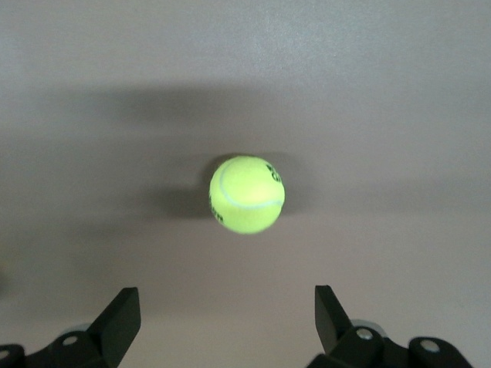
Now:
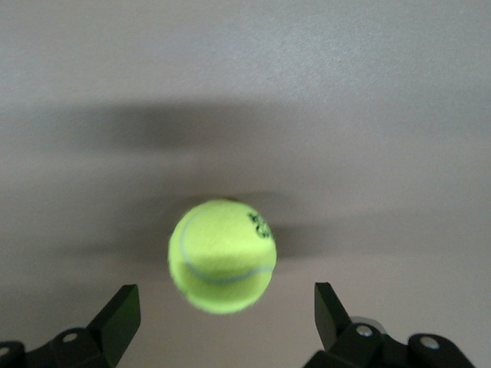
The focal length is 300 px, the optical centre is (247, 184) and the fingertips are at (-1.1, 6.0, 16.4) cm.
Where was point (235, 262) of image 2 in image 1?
[258, 196]
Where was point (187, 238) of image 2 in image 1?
[225, 179]
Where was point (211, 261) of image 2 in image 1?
[242, 194]
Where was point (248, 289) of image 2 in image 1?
[266, 215]
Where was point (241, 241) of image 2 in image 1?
[262, 182]
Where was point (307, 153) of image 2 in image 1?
[310, 124]
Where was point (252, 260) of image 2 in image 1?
[269, 195]
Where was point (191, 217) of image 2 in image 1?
[226, 166]
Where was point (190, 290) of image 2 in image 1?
[226, 214]
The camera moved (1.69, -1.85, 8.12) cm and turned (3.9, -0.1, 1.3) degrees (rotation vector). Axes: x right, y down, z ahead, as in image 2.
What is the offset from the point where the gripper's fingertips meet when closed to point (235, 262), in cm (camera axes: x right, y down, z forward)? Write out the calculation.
Match in image 1: (258, 196)
Lens distortion: small
With the camera's turn undone = (258, 196) rotated by (-3.9, 0.1, -1.3) degrees = (259, 216)
Parallax in y = 216 − 262 = -46 px
Pixels from centre = 216 − 184 = 32 px
Depth = (focal length × move down − pixels from centre × move ahead) / parallax = (300 × (-1.85) − 32 × 8.12) / (-46) = (-555 − 259.84) / (-46) = -814.84 / (-46) = 17.7 cm
Right of the camera = (x − centre x) × depth / focal length = (235 − 247) × 17.7 / 300 = -0.7 cm
Down from the camera = (y − centre y) × depth / focal length = (262 − 184) × 17.7 / 300 = 4.6 cm
From the fingertips = (right, down, depth) − fingertips = (-0.7, 4.6, 17.7) − (-1.1, 6.0, 16.4) = (0.4, -1.4, 1.3) cm
If I closed now, would that point be between the fingertips? maybe
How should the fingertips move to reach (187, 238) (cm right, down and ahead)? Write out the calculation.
Match in image 1: (225, 179)
Lens distortion: small
With the camera's turn undone = (225, 179) rotated by (-3.9, 0.1, -1.3) degrees = (226, 200)
Parallax in x = 226 − 187 = 39 px
Pixels from centre = 226 − 247 = -21 px
Depth = (focal length × move right − pixels from centre × move ahead) / parallax = (300 × 1.69 − (-21) × 8.12) / 39 = (507 − (-170.52)) / 39 = 677.52 / 39 = 17.4 cm
Right of the camera = (x − centre x) × depth / focal length = (187 − 247) × 17.4 / 300 = -3.5 cm
Down from the camera = (y − centre y) × depth / focal length = (238 − 184) × 17.4 / 300 = 3.1 cm
From the fingertips = (right, down, depth) − fingertips = (-3.5, 3.1, 17.4) − (-1.1, 6.0, 16.4) = (-2.4, -2.9, 1.0) cm
If I closed now, would that point be between the fingertips? no
